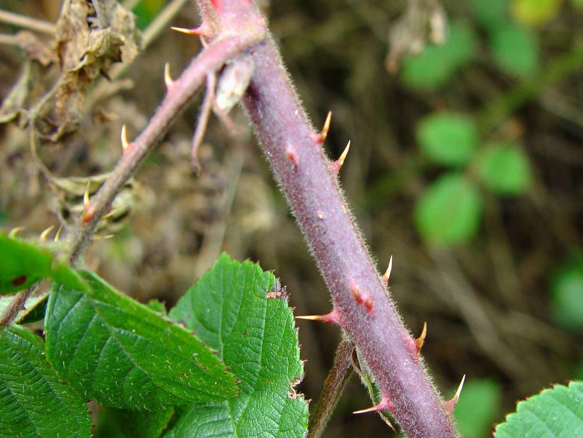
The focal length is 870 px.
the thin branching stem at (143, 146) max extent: 0.07 m
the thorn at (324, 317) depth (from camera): 0.16 m
